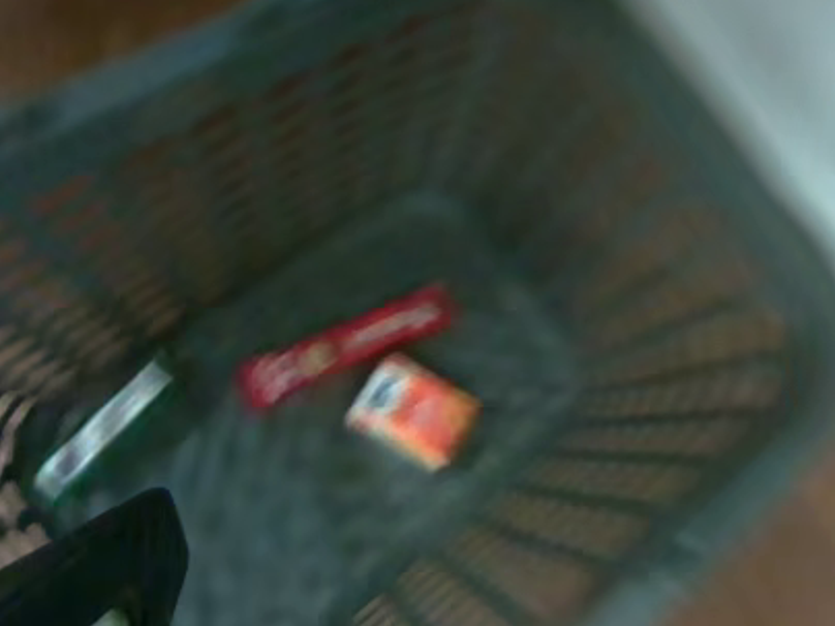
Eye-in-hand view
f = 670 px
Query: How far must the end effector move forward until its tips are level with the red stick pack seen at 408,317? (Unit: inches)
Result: 14.8 inches
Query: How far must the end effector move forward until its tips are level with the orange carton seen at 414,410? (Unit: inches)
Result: 12.3 inches
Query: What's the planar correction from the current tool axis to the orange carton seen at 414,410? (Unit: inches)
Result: left by 2.9 inches, then down by 8.4 inches
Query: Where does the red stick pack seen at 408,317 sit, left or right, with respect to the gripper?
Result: left
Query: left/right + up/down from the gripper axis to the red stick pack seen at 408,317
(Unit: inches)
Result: left by 3.3 inches, then down by 6.9 inches
